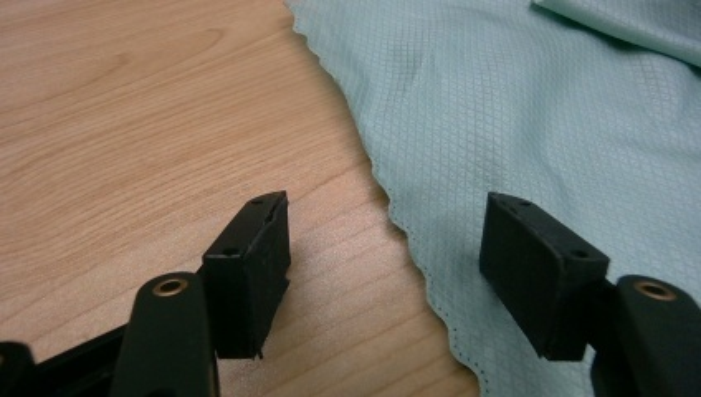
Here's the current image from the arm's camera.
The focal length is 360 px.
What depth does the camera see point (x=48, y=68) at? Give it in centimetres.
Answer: roughly 14.9 cm
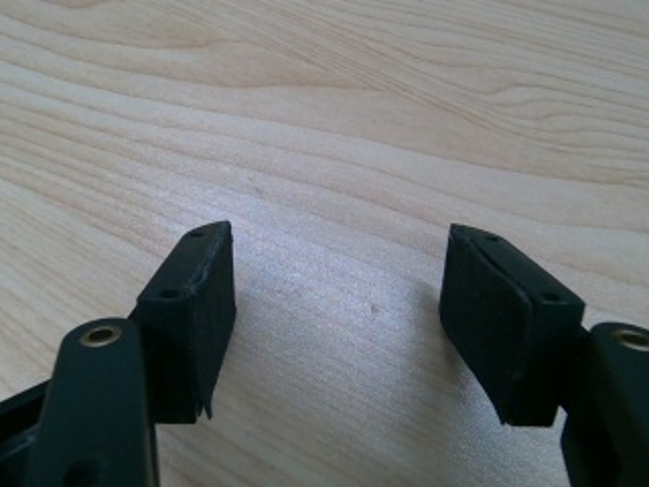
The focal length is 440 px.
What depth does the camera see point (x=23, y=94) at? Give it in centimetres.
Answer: roughly 14.0 cm
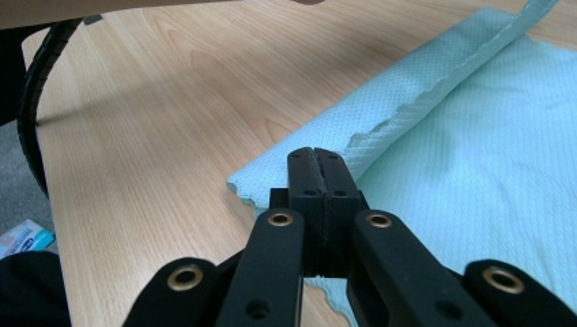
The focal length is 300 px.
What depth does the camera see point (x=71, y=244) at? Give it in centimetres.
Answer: roughly 16.2 cm
